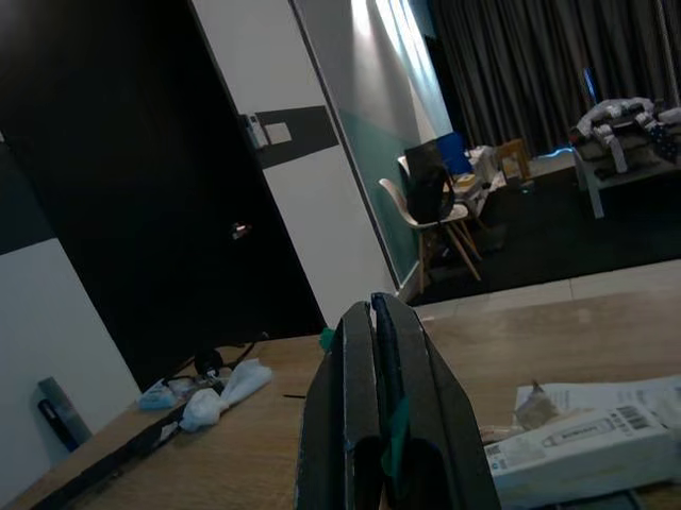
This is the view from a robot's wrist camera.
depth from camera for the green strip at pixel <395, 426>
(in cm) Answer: 6.9 cm
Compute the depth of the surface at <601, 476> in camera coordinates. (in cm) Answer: 27.3 cm
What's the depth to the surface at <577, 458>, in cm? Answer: 27.3 cm
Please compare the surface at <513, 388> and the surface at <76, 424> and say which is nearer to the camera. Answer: the surface at <513, 388>
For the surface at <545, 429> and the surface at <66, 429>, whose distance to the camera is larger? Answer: the surface at <66, 429>
